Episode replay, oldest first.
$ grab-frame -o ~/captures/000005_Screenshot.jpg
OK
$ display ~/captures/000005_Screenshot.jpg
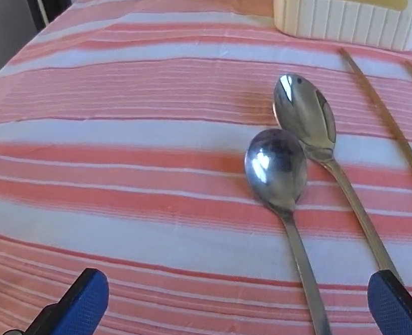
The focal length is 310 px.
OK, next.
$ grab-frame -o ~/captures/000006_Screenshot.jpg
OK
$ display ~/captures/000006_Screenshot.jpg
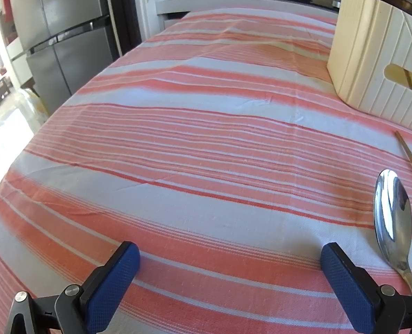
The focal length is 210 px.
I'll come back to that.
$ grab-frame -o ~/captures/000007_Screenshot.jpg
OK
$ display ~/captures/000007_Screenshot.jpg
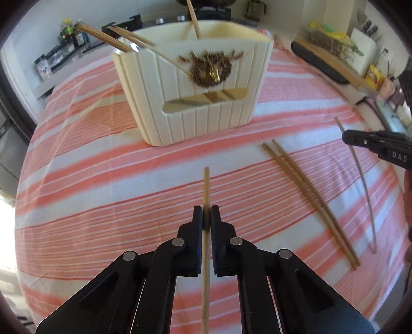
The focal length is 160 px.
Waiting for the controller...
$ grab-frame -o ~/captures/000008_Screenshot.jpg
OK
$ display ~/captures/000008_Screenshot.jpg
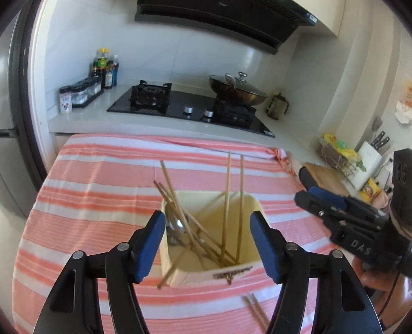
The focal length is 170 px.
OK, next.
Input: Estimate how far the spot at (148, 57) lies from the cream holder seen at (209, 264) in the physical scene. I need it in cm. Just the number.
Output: 107.3
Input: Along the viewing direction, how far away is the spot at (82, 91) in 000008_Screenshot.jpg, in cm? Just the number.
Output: 49.2
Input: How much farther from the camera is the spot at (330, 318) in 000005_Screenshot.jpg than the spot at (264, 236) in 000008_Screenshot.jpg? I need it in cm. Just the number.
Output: 3.1
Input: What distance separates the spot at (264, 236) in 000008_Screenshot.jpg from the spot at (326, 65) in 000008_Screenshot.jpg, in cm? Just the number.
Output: 105.4
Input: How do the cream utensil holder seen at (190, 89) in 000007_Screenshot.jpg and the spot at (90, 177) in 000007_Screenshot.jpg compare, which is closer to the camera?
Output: cream utensil holder seen at (190, 89) in 000007_Screenshot.jpg
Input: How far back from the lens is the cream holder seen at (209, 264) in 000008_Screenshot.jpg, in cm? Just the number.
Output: 27.1
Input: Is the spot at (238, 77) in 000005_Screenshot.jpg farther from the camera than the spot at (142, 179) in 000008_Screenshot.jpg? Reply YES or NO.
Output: NO
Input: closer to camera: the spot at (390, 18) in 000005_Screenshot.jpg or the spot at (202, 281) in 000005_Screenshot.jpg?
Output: spot at (202, 281) in 000005_Screenshot.jpg
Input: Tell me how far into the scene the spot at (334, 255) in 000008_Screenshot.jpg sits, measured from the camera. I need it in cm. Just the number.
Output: 6.2
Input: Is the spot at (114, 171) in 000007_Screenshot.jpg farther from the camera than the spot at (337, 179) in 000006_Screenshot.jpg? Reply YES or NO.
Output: YES
